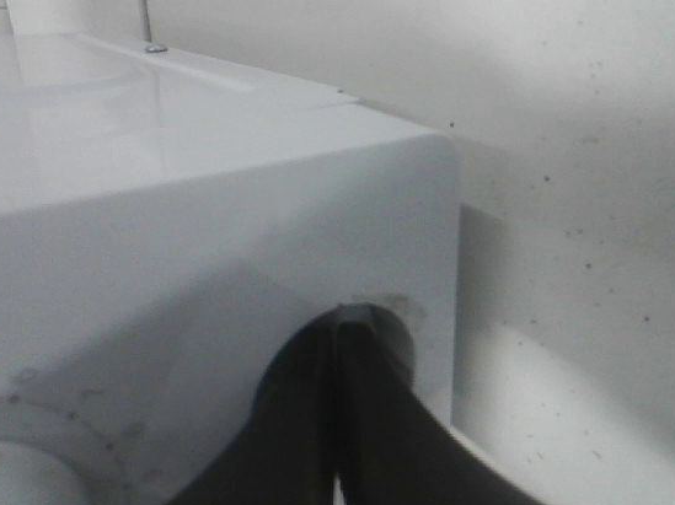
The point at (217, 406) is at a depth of 4 in.
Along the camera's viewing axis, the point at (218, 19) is 9 in out.
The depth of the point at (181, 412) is 4 in.
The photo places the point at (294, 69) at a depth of 8 in.
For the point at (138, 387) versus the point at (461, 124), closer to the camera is the point at (138, 387).
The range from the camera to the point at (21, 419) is 3 in.
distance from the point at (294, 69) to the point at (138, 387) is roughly 5 in
